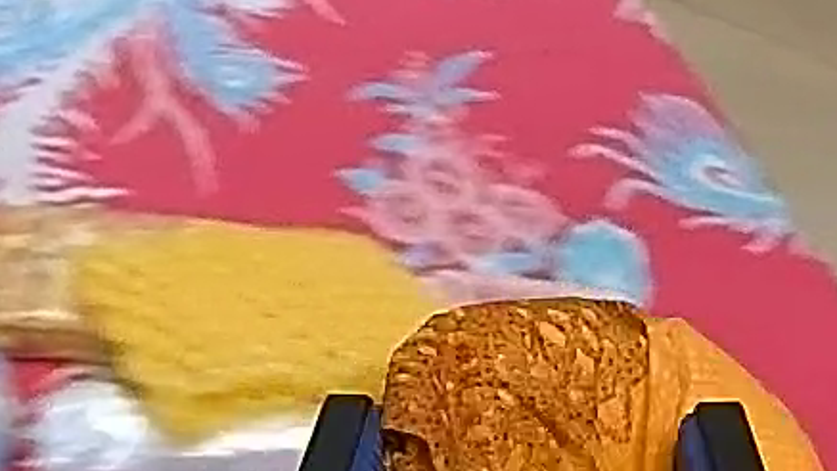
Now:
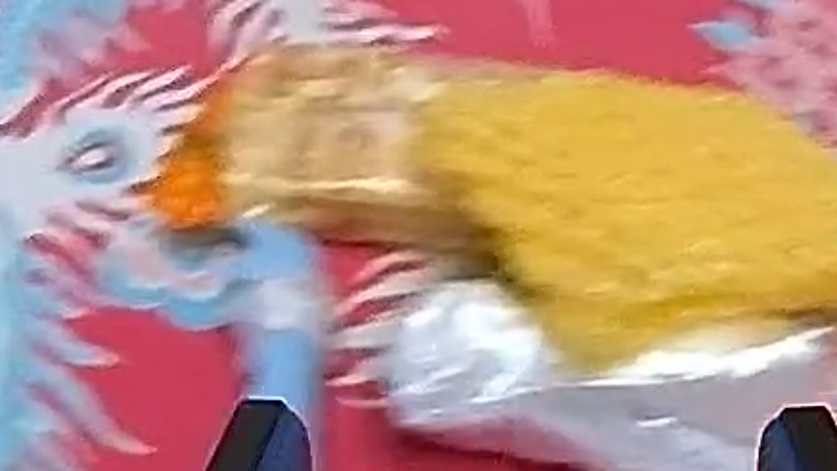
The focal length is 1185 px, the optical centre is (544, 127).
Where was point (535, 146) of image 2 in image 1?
[147, 281]
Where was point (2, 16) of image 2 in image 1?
out of view
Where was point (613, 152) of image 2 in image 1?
[209, 283]
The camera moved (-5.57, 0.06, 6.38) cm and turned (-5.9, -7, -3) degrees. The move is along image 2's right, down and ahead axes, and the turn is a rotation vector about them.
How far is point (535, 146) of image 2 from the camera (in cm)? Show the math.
Same point in image 1: (147, 281)
Lens distortion: too large to triangulate
Depth by eye ≈ 19.7 cm
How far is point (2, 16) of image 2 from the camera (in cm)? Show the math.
Same point in image 1: out of view, so can't triangulate
Depth by eye ≈ 24.9 cm
